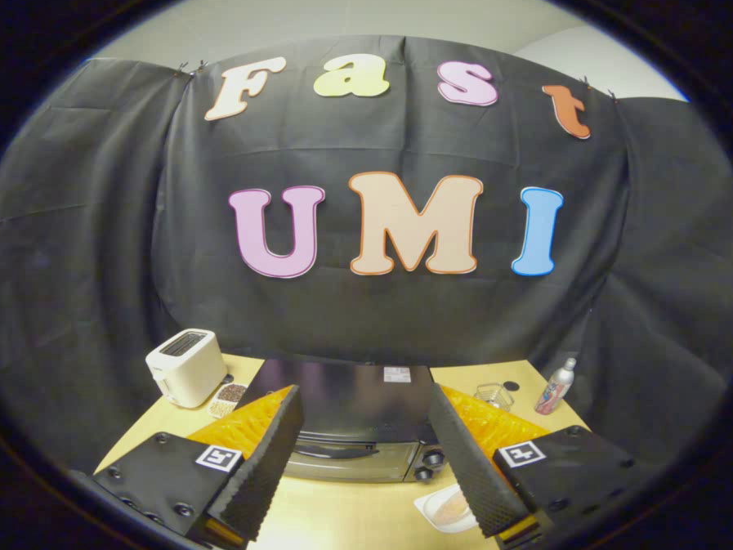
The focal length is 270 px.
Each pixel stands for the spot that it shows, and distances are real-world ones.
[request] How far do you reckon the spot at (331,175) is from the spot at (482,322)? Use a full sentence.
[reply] distance from the spot at (331,175) to the spot at (482,322) is roughly 668 mm
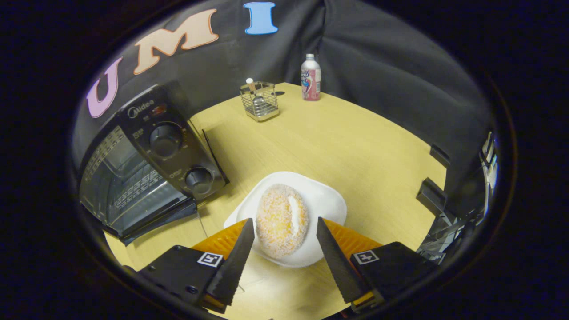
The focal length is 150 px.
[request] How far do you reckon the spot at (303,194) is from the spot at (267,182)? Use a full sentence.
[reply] distance from the spot at (303,194) to the spot at (267,182) is roughly 59 mm
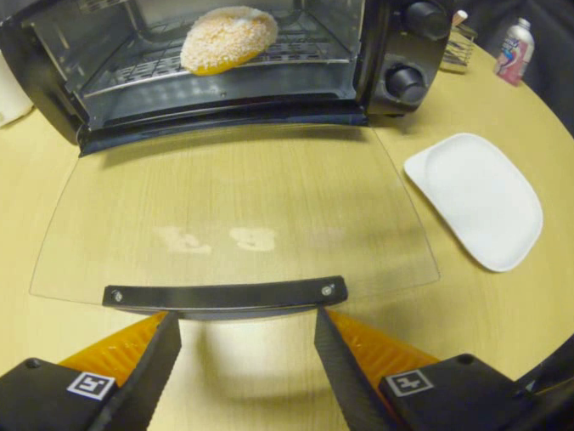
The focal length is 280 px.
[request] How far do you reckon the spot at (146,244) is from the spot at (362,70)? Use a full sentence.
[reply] distance from the spot at (146,244) to the spot at (362,70) is roughly 230 mm
